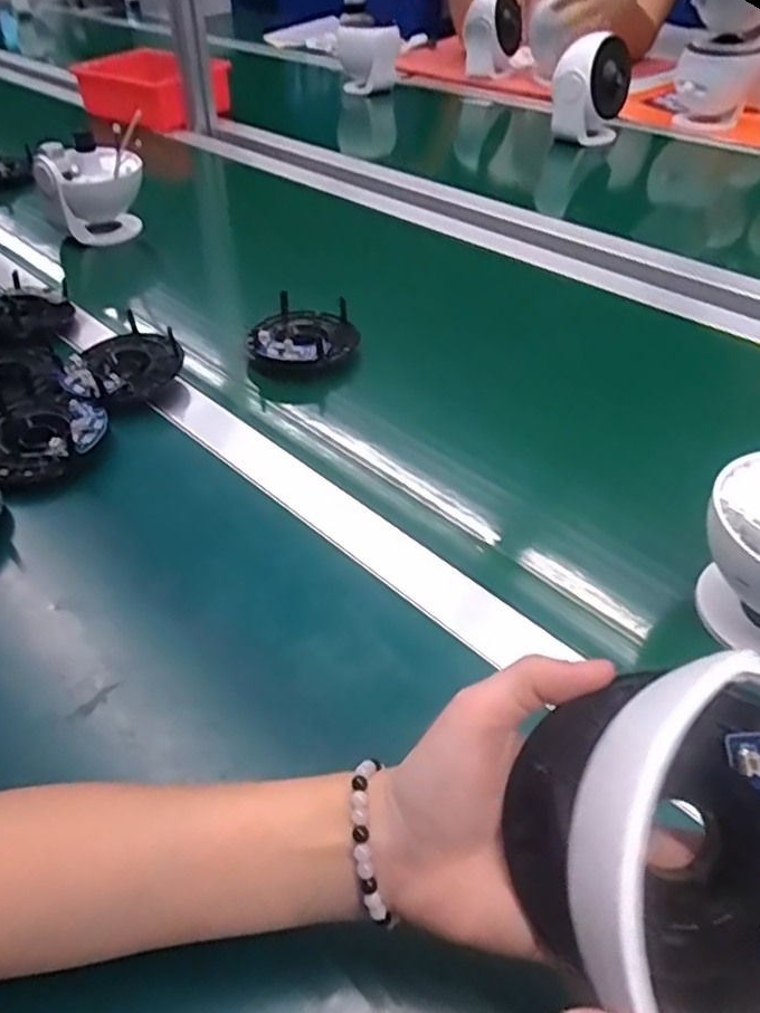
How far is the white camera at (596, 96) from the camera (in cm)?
103.4
